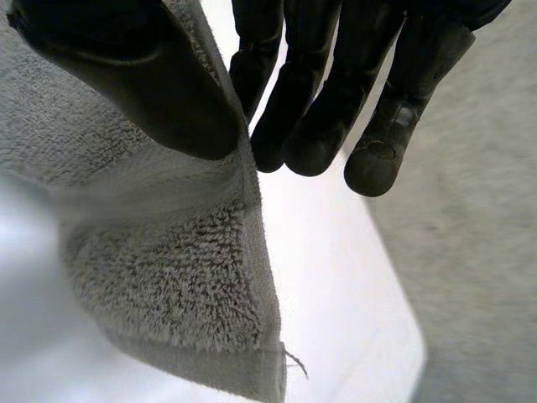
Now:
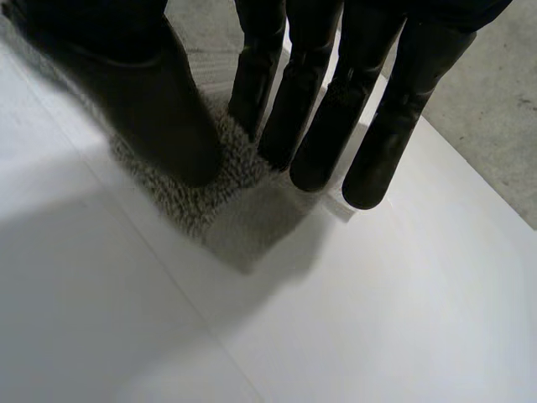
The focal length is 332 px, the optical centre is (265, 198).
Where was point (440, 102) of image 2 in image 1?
[382, 205]
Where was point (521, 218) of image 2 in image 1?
[407, 305]
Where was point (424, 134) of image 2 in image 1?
[358, 227]
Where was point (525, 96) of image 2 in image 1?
[435, 224]
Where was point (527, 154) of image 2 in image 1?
[423, 263]
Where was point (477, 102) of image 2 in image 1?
[404, 216]
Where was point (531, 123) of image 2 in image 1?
[431, 244]
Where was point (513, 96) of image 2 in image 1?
[426, 222]
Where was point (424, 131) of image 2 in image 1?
[361, 224]
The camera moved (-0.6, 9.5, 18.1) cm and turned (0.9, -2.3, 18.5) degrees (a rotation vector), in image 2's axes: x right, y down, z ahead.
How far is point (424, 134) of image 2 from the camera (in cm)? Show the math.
In image 1: (358, 227)
Lens distortion: small
Corrected for the turn = (358, 227) rotated by (-0.9, 2.3, -18.5) degrees = (378, 199)
Disparity in y = 199 - 134 = 65 px
Pixels from centre = 199 - 198 = 1 px
Depth = (focal length · move down - pixels from centre · move ahead) / disparity = (332 · 9.5 - 1 · 18.1) / 65 = (3154 - 18.1) / 65 = 3135.9 / 65 = 48.2 cm
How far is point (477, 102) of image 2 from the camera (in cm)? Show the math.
In image 1: (404, 216)
Lens distortion: small
Corrected for the turn = (404, 216) rotated by (-0.9, 2.3, -18.5) degrees = (419, 173)
Disparity in y = 173 - 102 = 71 px
Pixels from centre = 173 - 198 = -25 px
Depth = (focal length · move down - pixels from centre · move ahead) / disparity = (332 · 9.5 - (-25) · 18.1) / 71 = (3154 - (-452.5)) / 71 = 3606.5 / 71 = 50.8 cm
